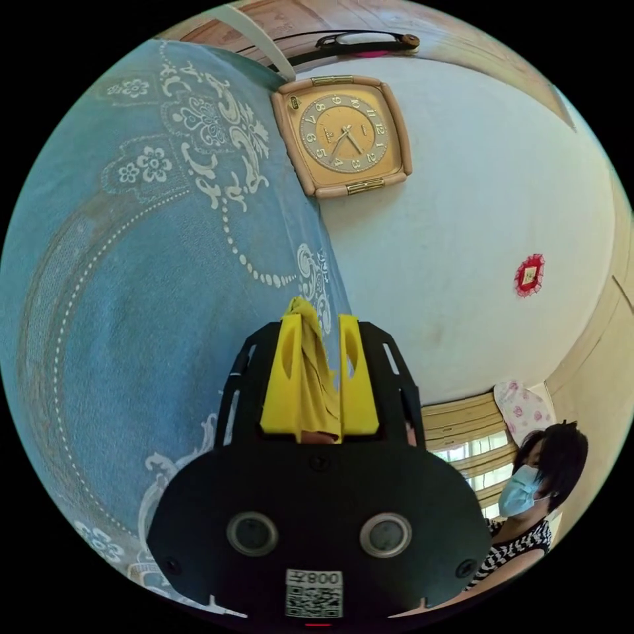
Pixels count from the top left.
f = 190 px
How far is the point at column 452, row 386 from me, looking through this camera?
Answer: About 1.696 metres
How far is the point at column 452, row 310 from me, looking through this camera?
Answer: About 1.025 metres
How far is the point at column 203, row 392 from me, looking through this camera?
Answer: About 0.150 metres
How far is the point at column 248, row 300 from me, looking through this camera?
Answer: About 0.241 metres
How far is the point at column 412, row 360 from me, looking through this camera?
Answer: About 1.421 metres
